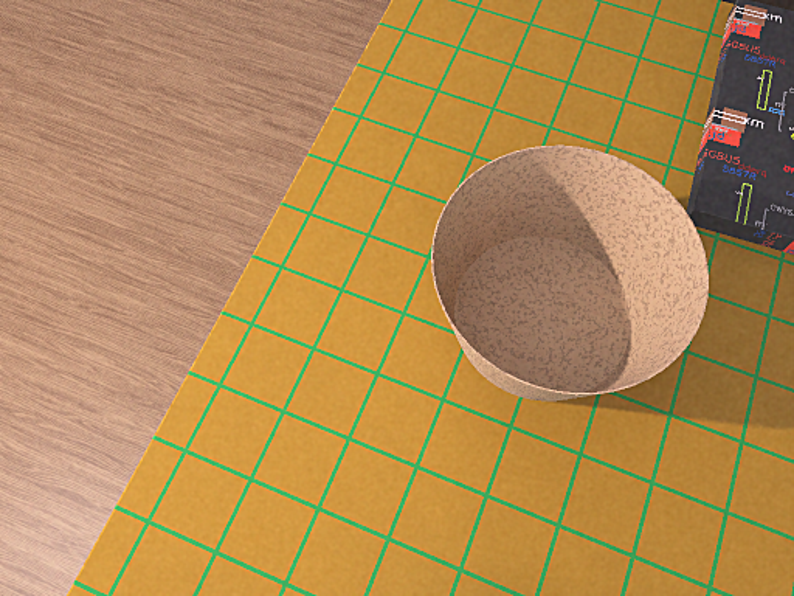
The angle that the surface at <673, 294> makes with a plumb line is 13°.
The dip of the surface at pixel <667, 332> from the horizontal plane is 77°.
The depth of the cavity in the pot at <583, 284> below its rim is 3 in.
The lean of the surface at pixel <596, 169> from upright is 12°.
